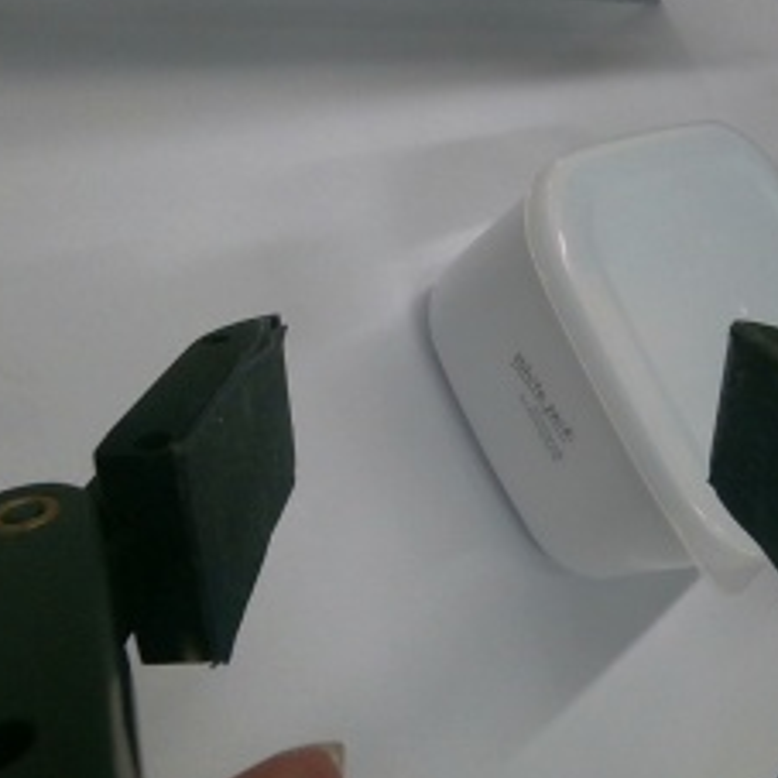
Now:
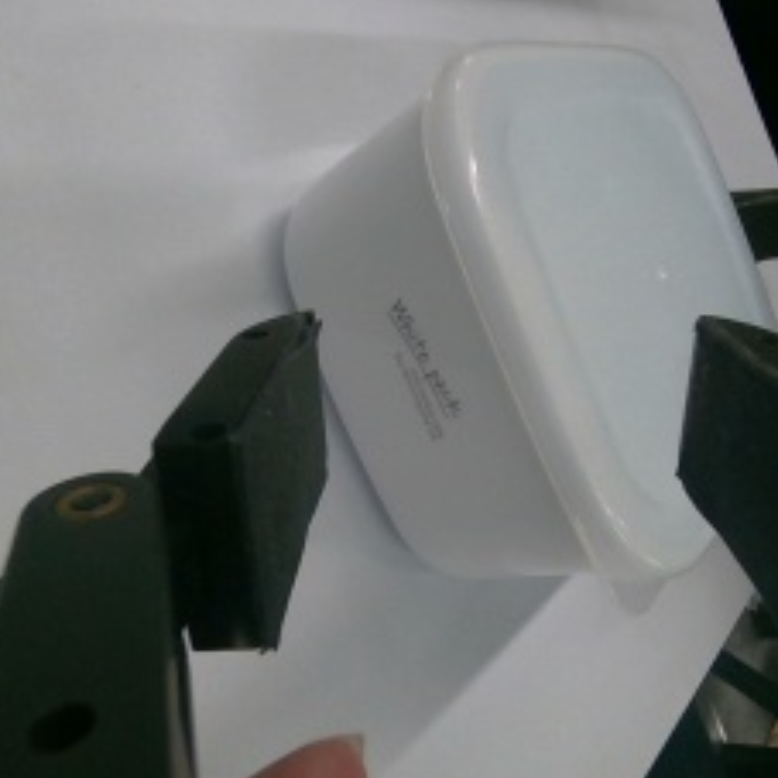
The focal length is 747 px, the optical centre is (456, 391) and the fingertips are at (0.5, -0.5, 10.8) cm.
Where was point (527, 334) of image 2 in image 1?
[620, 370]
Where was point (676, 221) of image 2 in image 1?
[759, 261]
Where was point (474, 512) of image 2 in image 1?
[595, 518]
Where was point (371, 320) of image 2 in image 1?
[499, 370]
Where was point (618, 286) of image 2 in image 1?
[702, 323]
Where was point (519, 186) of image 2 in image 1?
[603, 255]
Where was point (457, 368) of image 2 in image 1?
[567, 402]
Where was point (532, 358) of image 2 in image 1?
[626, 389]
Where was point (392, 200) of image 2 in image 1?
[505, 274]
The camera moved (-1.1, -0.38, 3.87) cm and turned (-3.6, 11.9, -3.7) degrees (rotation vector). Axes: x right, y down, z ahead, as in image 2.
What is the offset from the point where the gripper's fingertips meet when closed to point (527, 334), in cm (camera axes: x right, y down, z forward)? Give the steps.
Same point in image 1: (620, 370)
Lens distortion: small
Without the rotation = (620, 370) rotated by (3.6, -11.9, 3.7) degrees = (465, 329)
Parallax in x = 465 - 527 = -62 px
Pixels from centre = 465 - 456 = 9 px
Depth = (focal length · move right - pixels from centre · move ahead) / parallax = (747 · (-1.1) - 9 · 3.87) / (-62) = (-821.7 - 34.83) / (-62) = -856.53 / (-62) = 13.8 cm
Right of the camera = (x - centre x) · depth / focal length = (527 - 456) · 13.8 / 747 = 1.3 cm
Down from the camera = (y - centre y) · depth / focal length = (334 - 391) · 13.8 / 747 = -1.1 cm
From the fingertips = (right, down, depth) - fingertips = (1.3, -1.1, 13.8) - (0.5, -0.5, 10.8) = (0.8, -0.6, 3.0) cm
Would the fingertips close on that exact spot? no
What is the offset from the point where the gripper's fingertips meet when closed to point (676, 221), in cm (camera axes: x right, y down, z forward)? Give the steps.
Same point in image 1: (759, 261)
Lens distortion: small
Without the rotation = (759, 261) rotated by (3.6, -11.9, 3.7) degrees = (601, 235)
Parallax in x = 601 - 676 = -75 px
Pixels from centre = 601 - 456 = 145 px
Depth = (focal length · move right - pixels from centre · move ahead) / parallax = (747 · (-1.1) - 145 · 3.87) / (-75) = (-821.7 - 561.15) / (-75) = -1382.85 / (-75) = 18.4 cm
Right of the camera = (x - centre x) · depth / focal length = (676 - 456) · 18.4 / 747 = 5.4 cm
Down from the camera = (y - centre y) · depth / focal length = (221 - 391) · 18.4 / 747 = -4.2 cm
From the fingertips = (right, down, depth) - fingertips = (5.4, -4.2, 18.4) - (0.5, -0.5, 10.8) = (4.9, -3.7, 7.6) cm
Would the fingertips close on that exact spot? no
